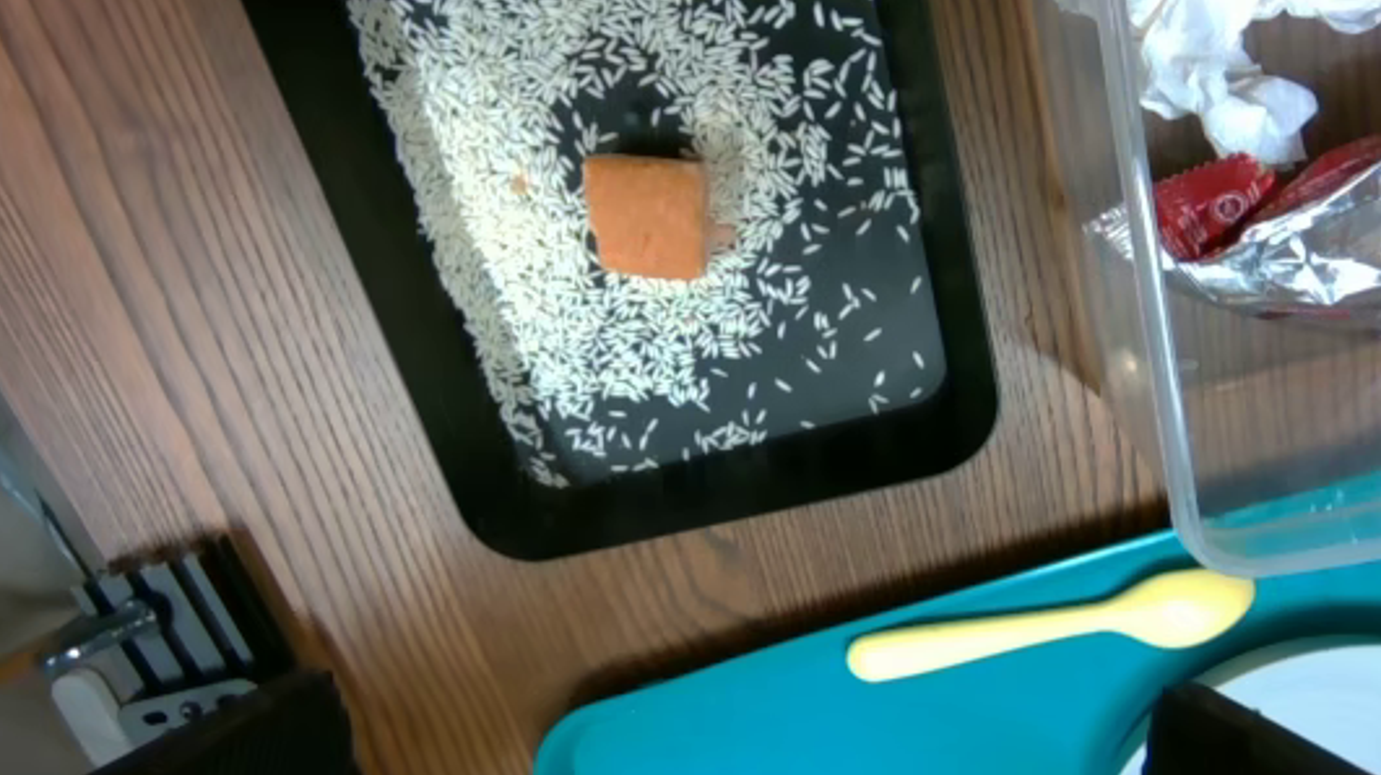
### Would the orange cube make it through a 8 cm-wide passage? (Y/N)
Y

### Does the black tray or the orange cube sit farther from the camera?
the black tray

